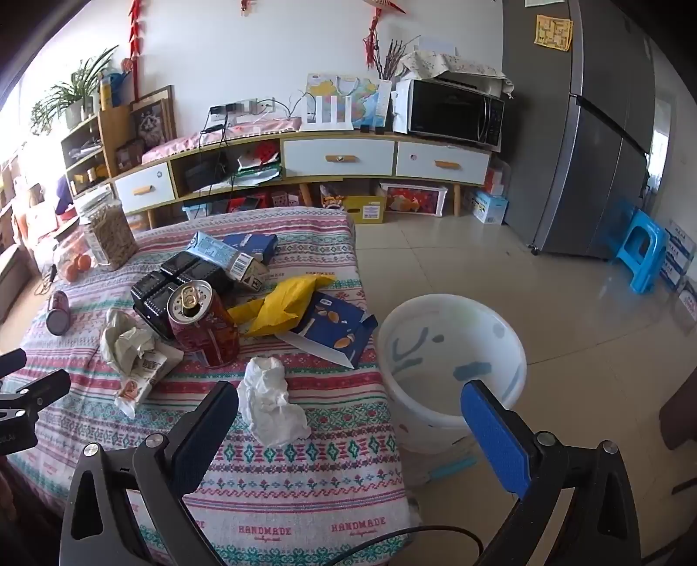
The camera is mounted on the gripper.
Q1. Work out which of the yellow wrapper located at [283, 307] and point [355, 127] is closer to the camera.
A1. the yellow wrapper located at [283, 307]

Q2. Tell me the distance from the viewpoint to the crumpled white tissue located at [270, 399]. [cm]
A2. about 20.5 cm

Q3. 200 cm — is the microwave located at [453, 113] closer than that to the camera? Answer yes or no.
A3. yes

Q4. what is distance of the white bin located at [453, 348] to the camera
[cm]
A4. about 39.8 cm

Q5. How much distance separates the camera from the upright red can located at [203, 322] (cm)?
A5. about 20.4 cm

Q6. Verify: point [359, 470] has smaller depth from the camera than point [288, 166]. Answer yes or no.
A6. yes

Q7. Which of these is closer to the viewer: point [340, 371] or point [398, 186]?
A7. point [340, 371]

